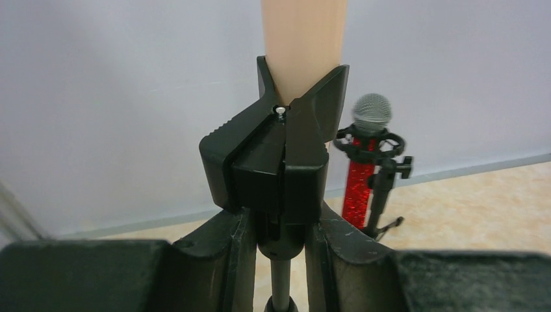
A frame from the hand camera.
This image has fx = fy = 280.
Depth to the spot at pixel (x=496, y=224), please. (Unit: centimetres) Its depth is about 48.1 cm.
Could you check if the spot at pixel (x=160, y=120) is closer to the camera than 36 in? yes
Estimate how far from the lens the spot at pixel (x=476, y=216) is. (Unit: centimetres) The spot at pixel (x=476, y=216) sits about 49.5 cm away.
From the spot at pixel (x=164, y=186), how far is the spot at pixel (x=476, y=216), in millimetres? That's roughly 552 mm.
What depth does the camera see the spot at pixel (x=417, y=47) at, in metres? It's 0.421 m away.
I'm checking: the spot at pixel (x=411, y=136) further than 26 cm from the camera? yes
